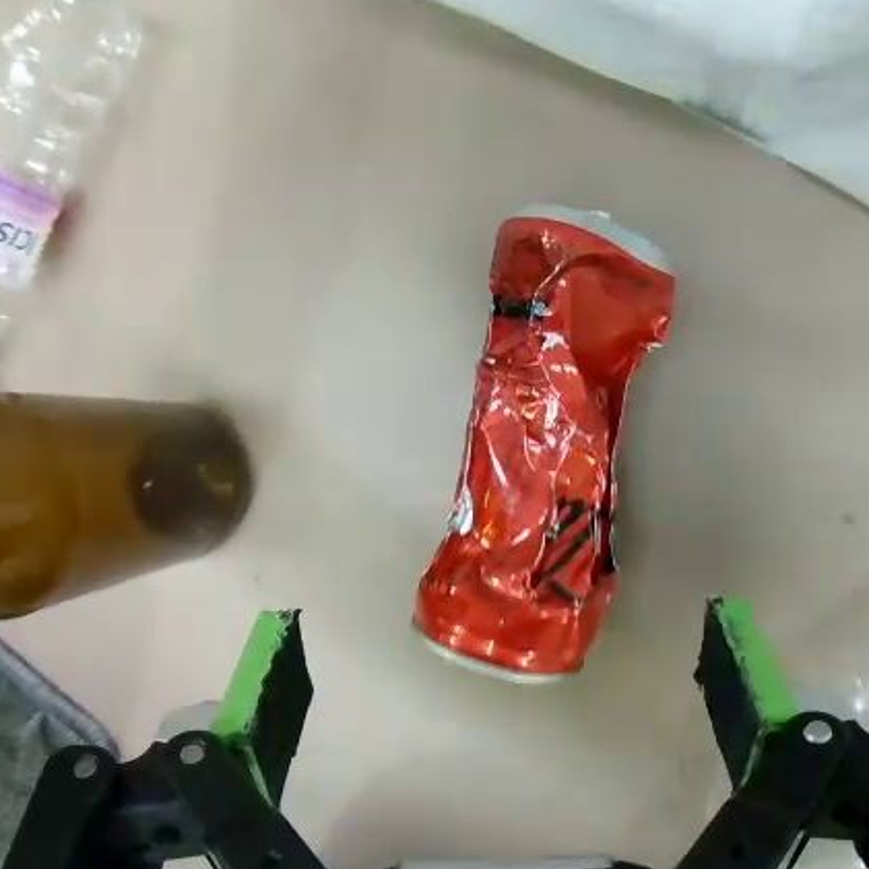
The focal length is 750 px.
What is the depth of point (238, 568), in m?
0.246
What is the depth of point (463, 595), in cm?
19.4
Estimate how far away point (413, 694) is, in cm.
23.8
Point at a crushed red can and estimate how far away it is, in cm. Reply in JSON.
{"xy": [515, 593], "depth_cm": 19.1}
